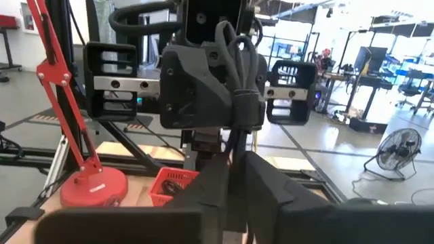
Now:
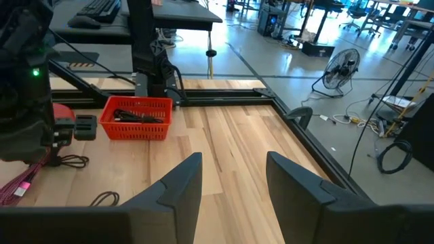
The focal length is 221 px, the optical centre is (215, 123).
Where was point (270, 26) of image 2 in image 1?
[314, 100]
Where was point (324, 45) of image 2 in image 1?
[374, 121]
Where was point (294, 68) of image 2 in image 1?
[342, 143]
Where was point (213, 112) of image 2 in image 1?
hidden
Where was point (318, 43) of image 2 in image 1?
[367, 120]
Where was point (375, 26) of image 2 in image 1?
[433, 105]
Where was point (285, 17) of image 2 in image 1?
[330, 93]
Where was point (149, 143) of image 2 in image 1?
hidden
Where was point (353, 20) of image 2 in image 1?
[406, 98]
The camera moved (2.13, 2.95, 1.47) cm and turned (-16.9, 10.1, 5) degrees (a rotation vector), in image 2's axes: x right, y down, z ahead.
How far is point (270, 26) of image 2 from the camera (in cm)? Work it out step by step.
In image 1: (314, 100)
Lens distortion: small
With the camera's turn undone = (314, 100) rotated by (16.9, -10.1, -5) degrees = (271, 26)
Shift in x = 271 - 270 = 1 px, too small to triangulate
Depth by eye ~ 473.7 cm
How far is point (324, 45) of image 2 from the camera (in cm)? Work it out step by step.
In image 1: (374, 121)
Lens distortion: small
With the camera's turn undone = (374, 121) rotated by (16.9, -10.1, -5) degrees = (324, 45)
Shift in x = 324 - 324 = 0 px, too small to triangulate
Depth by eye ~ 415.6 cm
